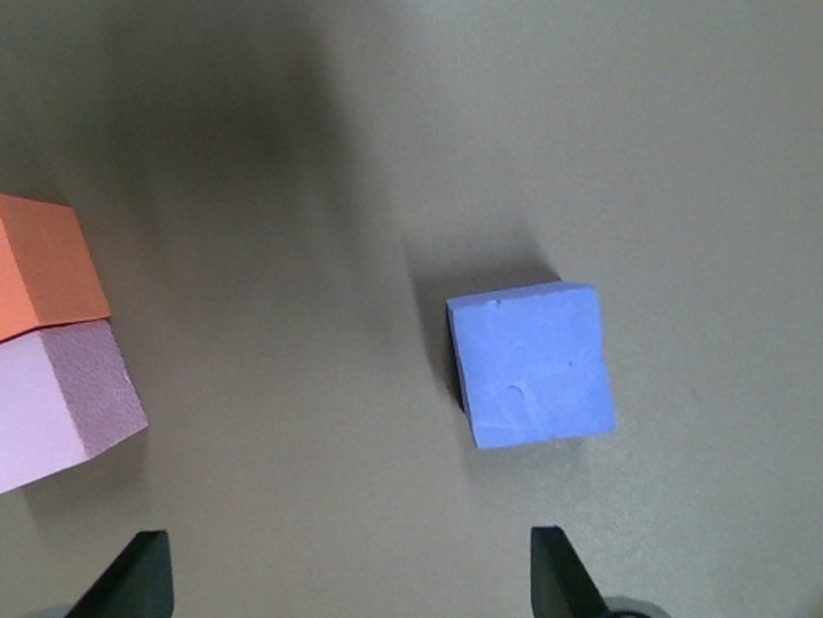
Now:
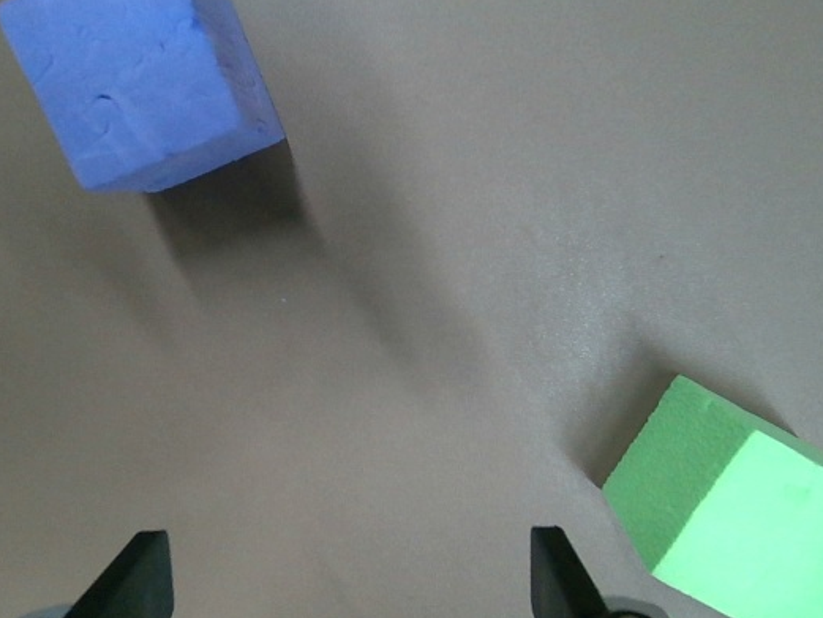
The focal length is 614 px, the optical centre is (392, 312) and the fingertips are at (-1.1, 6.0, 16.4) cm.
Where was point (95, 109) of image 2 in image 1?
[505, 394]
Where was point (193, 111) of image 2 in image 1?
[580, 412]
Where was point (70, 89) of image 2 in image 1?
[490, 375]
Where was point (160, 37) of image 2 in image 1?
[571, 356]
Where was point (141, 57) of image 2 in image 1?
[552, 366]
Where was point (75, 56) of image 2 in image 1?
[501, 353]
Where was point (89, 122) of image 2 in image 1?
[498, 402]
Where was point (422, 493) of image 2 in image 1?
out of view
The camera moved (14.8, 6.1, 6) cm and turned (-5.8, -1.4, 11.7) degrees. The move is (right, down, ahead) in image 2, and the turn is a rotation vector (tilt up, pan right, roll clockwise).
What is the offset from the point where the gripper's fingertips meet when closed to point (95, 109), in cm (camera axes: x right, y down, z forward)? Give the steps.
Match in image 1: (505, 394)
Lens distortion: small
Corrected for the turn = (505, 394) rotated by (5.8, 1.4, -11.7) degrees = (528, 306)
Disparity in x = 528 − 95 = 433 px
Pixels from centre = 528 − 392 = 136 px
Depth = (focal length × move right − pixels from centre × move ahead) / disparity = (614 × 14.8 − 136 × 6) / 433 = (9087.2 − 816) / 433 = 8271.2 / 433 = 19.1 cm
Right of the camera = (x − centre x) × depth / focal length = (95 − 392) × 19.1 / 614 = -9.2 cm
Down from the camera = (y − centre y) × depth / focal length = (109 − 312) × 19.1 / 614 = -6.3 cm
Offset = (right, down, depth) − fingertips = (-9.2, -6.3, 19.1) − (-1.1, 6.0, 16.4) = (-8.1, -12.3, 2.7) cm
Between the fingers? no
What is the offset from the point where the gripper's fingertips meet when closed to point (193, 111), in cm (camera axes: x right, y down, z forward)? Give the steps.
Match in image 1: (580, 412)
Lens distortion: small
Corrected for the turn = (580, 412) rotated by (5.8, 1.4, -11.7) degrees = (605, 308)
Disparity in x = 605 − 193 = 412 px
Pixels from centre = 605 − 392 = 213 px
Depth = (focal length × move right − pixels from centre × move ahead) / disparity = (614 × 14.8 − 213 × 6) / 412 = (9087.2 − 1278) / 412 = 7809.2 / 412 = 19.0 cm
Right of the camera = (x − centre x) × depth / focal length = (193 − 392) × 19.0 / 614 = -6.2 cm
Down from the camera = (y − centre y) × depth / focal length = (111 − 312) × 19.0 / 614 = -6.2 cm
Offset = (right, down, depth) − fingertips = (-6.2, -6.2, 19.0) − (-1.1, 6.0, 16.4) = (-5.1, -12.2, 2.6) cm
Between the fingers? no
